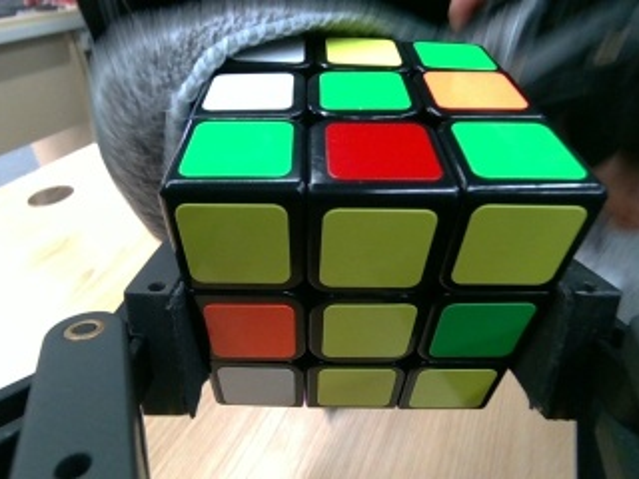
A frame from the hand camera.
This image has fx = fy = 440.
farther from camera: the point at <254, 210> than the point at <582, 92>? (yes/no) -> no
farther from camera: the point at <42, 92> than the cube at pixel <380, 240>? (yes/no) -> yes
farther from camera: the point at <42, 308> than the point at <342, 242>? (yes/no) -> yes
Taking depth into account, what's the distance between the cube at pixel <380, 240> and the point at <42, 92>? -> about 74.4 inches
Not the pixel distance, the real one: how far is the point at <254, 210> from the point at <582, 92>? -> about 3.7 inches
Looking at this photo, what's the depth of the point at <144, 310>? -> about 2.9 inches
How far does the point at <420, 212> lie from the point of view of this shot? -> about 2.5 inches
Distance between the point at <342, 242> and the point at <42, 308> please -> about 12.9 inches
